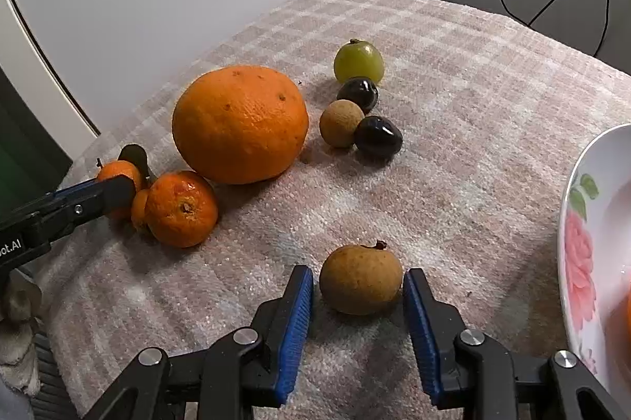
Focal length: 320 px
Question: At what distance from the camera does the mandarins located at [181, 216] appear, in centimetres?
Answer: 14 cm

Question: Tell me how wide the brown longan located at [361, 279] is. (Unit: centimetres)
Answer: 3 cm

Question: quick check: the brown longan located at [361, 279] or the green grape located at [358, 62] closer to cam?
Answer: the brown longan

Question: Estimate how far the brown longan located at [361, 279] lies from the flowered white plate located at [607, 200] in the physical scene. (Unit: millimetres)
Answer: 118 mm

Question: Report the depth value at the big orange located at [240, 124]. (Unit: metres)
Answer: 0.14 m

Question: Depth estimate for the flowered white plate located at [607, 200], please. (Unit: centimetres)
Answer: 11 cm

